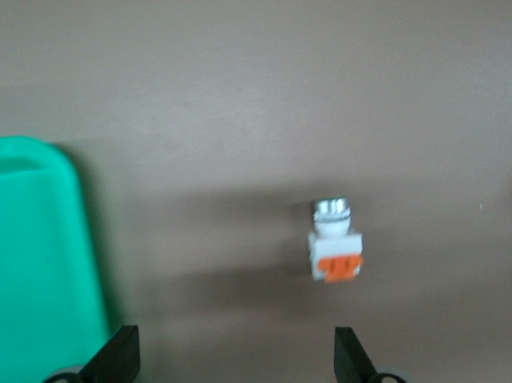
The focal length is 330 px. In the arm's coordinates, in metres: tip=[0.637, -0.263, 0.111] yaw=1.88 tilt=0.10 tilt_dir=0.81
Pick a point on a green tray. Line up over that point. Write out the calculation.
Green tray: pixel (44, 315)
Where the gripper would land: (239, 257)
Offset right in the picture ≈ -0.168 m
Offset up in the picture ≈ -0.046 m
Picture right, in the arm's axes = (cos(yaw), sin(yaw)) = (cos(1.88), sin(1.88)) = (-0.304, 0.953)
Picture up, in the arm's axes = (-sin(yaw), cos(yaw)) = (-0.953, -0.304)
Move = offset right × picture right + offset up × picture up = -0.168 × (-0.304, 0.953) + (-0.046) × (-0.953, -0.304) = (0.095, -0.146) m
Goal = tip + move = (0.637, -0.263) + (0.095, -0.146) = (0.732, -0.409) m
Length of the move = √(0.095² + (-0.146)²) = 0.174 m
Lined up already (within 0.02 m)? 0.174 ≥ 0.02, so no
